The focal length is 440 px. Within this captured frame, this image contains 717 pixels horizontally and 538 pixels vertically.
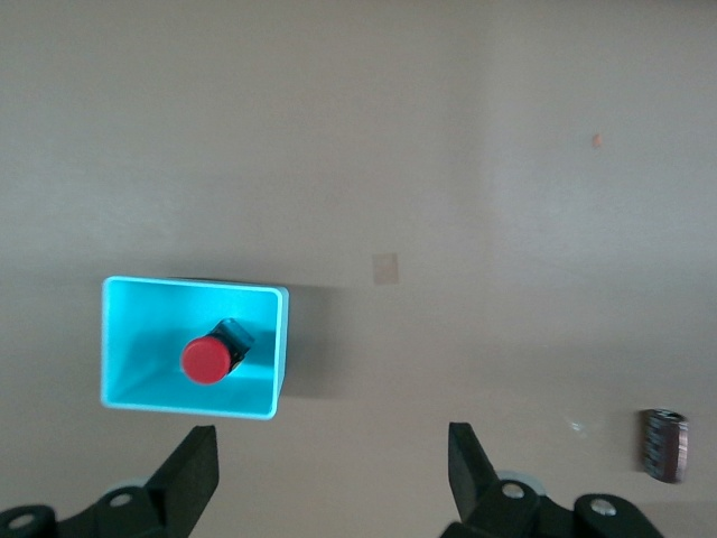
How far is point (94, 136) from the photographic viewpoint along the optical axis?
1.305ft

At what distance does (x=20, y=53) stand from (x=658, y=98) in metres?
0.579

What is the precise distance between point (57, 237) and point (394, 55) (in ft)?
1.170

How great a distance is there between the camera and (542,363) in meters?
0.414

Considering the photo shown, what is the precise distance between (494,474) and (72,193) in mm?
439

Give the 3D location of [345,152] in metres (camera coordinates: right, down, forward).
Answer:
(-0.015, -0.111, 0.398)

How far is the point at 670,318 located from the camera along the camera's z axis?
0.409 meters

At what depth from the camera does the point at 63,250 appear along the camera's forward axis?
40.8 centimetres

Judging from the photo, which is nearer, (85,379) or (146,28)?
(146,28)

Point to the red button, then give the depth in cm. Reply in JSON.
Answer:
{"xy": [206, 360], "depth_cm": 33.7}

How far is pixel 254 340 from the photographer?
1.353 feet

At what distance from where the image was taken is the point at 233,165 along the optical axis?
400 mm

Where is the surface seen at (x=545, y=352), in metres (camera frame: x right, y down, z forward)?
(0.175, 0.075, 0.413)

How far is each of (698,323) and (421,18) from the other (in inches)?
15.11

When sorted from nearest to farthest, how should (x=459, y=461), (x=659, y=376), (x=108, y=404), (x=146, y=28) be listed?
(x=459, y=461) < (x=108, y=404) < (x=146, y=28) < (x=659, y=376)

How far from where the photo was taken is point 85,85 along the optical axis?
39.4 cm

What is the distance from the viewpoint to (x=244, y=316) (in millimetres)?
411

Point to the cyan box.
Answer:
(275, 359)
